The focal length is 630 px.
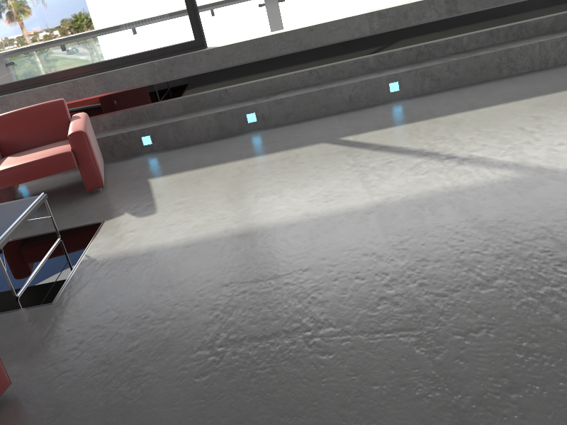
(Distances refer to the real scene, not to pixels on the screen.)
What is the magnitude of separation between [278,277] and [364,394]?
1.27 meters

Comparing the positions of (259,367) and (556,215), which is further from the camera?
(556,215)

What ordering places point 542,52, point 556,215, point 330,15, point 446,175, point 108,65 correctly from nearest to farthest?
1. point 556,215
2. point 446,175
3. point 542,52
4. point 108,65
5. point 330,15

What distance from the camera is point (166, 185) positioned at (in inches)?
240

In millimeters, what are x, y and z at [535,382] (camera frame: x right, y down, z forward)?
(1045, 708, 2654)

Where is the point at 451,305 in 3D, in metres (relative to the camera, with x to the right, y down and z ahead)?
(0.87, 0.48, 3.28)

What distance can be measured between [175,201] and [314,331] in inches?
105

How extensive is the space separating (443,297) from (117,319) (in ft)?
6.42

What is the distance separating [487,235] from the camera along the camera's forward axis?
3.88m

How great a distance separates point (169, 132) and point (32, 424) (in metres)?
4.66

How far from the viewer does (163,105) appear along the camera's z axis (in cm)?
756

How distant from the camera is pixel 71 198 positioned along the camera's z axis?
20.9 ft

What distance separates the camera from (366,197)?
15.7ft

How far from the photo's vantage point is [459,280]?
349 centimetres

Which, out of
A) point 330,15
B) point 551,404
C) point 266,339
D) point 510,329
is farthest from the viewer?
point 330,15

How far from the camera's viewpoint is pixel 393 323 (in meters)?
3.24

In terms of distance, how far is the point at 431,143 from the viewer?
560cm

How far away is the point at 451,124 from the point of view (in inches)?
235

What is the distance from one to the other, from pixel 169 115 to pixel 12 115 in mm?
1800

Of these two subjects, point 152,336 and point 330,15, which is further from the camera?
point 330,15

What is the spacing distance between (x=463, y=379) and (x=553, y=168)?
7.81 ft

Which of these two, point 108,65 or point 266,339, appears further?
point 108,65

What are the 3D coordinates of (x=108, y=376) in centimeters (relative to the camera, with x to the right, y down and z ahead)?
(-94, 87, 333)
